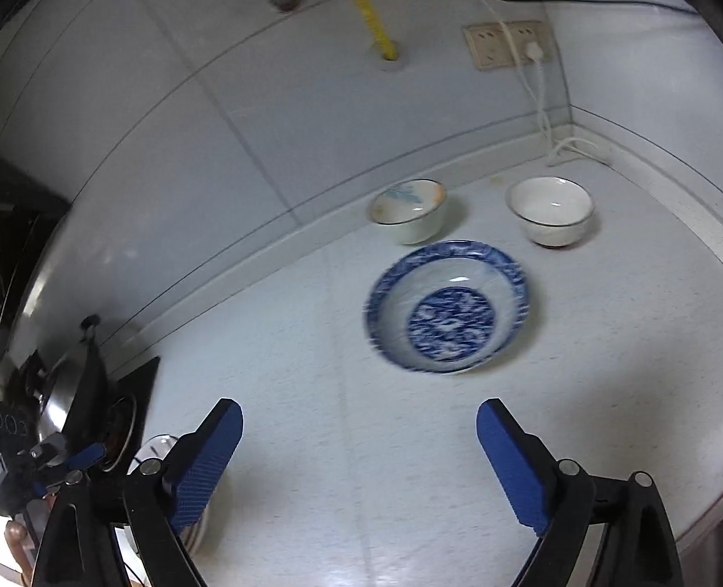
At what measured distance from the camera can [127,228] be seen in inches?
17.02

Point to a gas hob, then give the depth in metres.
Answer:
[125,411], 0.458 metres

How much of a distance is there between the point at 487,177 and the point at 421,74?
204mm

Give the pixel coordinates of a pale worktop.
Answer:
(404, 481)

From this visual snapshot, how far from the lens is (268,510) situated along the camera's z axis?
0.792 ft

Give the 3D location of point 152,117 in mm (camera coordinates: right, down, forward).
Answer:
(-314, -276, 325)

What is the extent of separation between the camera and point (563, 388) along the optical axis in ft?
0.694

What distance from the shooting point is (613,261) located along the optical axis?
0.858 feet

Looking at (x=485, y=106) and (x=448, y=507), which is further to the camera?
(x=485, y=106)

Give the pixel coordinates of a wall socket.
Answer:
[499, 44]

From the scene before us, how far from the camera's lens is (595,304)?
24.3 cm

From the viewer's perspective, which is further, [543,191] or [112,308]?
[112,308]

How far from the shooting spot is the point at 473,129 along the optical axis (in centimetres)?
42.6

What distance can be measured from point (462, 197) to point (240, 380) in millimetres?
432

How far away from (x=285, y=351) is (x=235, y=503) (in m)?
0.207

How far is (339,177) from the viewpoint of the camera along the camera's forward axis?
18.30 inches

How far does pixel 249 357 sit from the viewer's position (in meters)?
0.415

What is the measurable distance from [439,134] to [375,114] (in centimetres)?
10.8

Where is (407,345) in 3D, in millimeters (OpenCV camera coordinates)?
(46, 52, 304)

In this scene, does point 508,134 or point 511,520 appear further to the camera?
point 508,134
